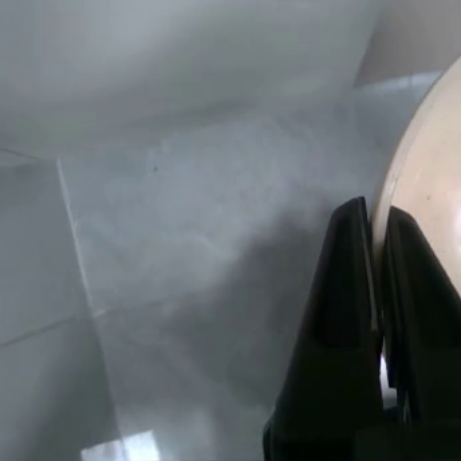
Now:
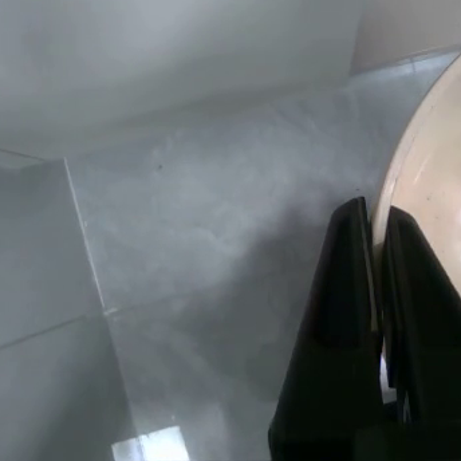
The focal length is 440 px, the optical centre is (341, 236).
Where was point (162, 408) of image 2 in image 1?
[149, 412]
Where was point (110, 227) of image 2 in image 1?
[102, 228]
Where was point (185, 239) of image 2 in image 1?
[178, 242]
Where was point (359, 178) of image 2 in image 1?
[355, 186]
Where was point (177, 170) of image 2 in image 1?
[172, 173]
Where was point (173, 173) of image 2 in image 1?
[168, 176]
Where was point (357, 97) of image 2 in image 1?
[354, 107]
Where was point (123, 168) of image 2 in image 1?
[118, 169]
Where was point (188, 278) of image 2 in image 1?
[179, 281]
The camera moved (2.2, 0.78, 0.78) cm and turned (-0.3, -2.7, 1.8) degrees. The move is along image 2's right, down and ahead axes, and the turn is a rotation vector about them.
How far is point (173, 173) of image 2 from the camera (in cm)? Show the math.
Same point in image 1: (168, 176)
Lens distortion: small
With the camera's turn undone = (168, 176) rotated by (0.3, 2.7, -1.8) degrees = (190, 180)
Parallax in x = 190 − 173 = 17 px
Pixels from centre = 190 − 341 = -151 px
Depth = (focal length × move right − pixels from centre × move ahead) ÷ parallax = (440 × 2.2 − (-151) × 0.78) ÷ 17 = (968 − (-117.78)) ÷ 17 = 1085.78 ÷ 17 = 63.9 cm
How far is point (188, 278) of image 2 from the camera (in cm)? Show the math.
Same point in image 1: (179, 281)
Lens distortion: small
With the camera's turn undone = (179, 281) rotated by (0.3, 2.7, -1.8) degrees = (204, 283)
Parallax in x = 204 − 188 = 16 px
Pixels from centre = 204 − 341 = -137 px
Depth = (focal length × move right − pixels from centre × move ahead) ÷ parallax = (440 × 2.2 − (-137) × 0.78) ÷ 16 = (968 − (-106.86)) ÷ 16 = 1074.86 ÷ 16 = 67.2 cm
